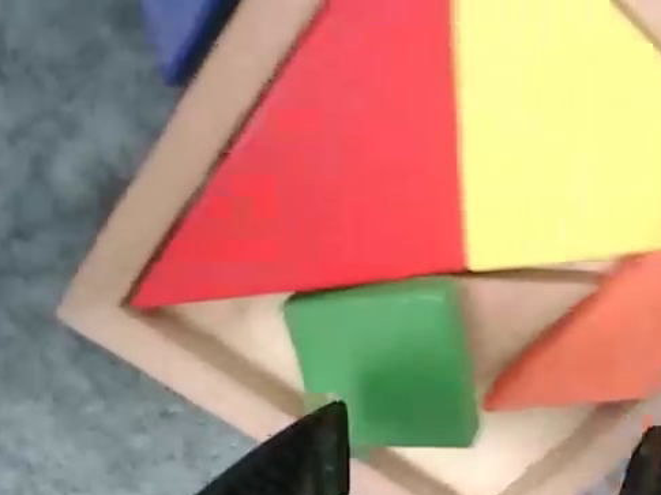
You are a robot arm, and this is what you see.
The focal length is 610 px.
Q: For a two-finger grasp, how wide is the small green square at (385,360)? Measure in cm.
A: Around 3.8 cm.
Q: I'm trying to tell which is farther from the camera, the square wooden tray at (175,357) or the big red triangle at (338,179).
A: The square wooden tray.
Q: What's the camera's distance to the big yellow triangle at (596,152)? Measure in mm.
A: Around 115 mm.
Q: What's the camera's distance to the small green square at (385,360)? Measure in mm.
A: Around 129 mm.
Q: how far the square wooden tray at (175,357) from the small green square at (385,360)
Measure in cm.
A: Around 4.9 cm.
